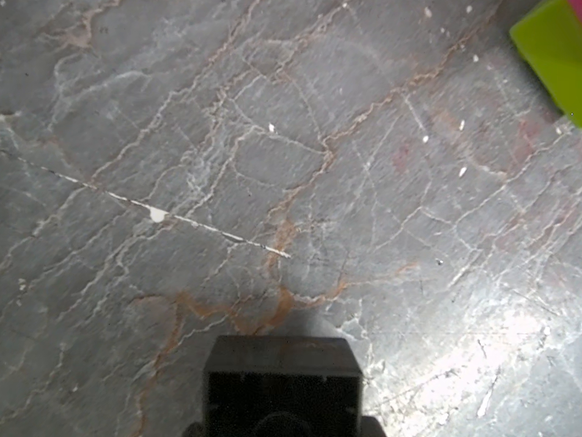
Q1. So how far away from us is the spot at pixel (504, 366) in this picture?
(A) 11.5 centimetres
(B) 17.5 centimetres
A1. A

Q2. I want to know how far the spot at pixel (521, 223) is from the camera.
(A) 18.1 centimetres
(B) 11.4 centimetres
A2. B

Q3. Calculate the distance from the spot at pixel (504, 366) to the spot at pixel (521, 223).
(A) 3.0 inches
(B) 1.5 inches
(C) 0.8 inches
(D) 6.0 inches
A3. B

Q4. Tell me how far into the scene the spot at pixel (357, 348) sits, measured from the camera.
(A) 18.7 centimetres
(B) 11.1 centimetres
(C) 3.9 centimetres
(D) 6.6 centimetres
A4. B

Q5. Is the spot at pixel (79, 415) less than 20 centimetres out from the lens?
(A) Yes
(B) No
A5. A

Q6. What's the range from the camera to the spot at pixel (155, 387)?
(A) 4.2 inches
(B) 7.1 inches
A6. A

